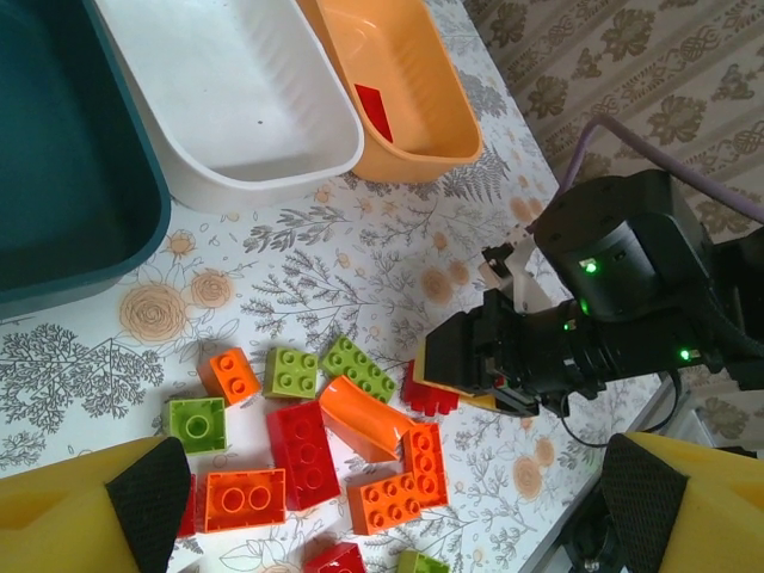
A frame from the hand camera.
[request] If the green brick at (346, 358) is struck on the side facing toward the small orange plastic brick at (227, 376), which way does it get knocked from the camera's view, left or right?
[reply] right
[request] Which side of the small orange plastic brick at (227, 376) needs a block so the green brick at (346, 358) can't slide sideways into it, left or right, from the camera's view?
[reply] right
